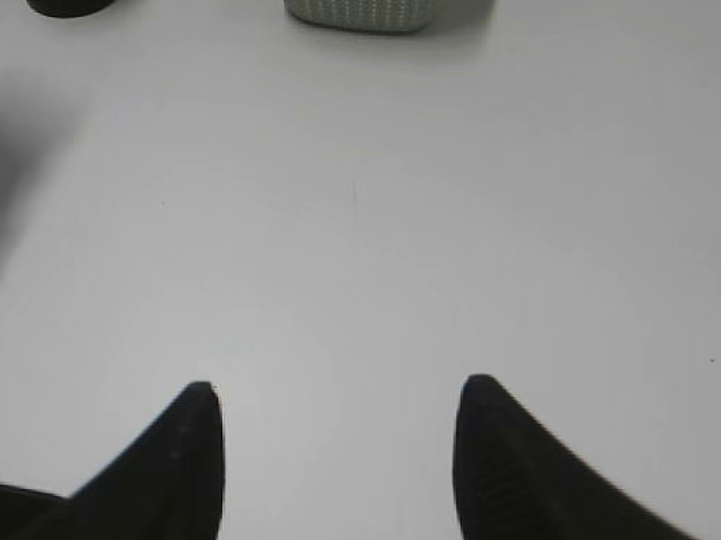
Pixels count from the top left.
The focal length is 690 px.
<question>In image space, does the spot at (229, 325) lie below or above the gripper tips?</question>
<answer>above</answer>
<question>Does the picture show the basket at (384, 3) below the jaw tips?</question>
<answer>no</answer>
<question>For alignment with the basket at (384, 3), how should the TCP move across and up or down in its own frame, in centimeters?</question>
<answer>right: 3.8 centimeters, up: 5.3 centimeters</answer>
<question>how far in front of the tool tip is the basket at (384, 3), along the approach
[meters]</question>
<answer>roughly 0.425 meters</answer>
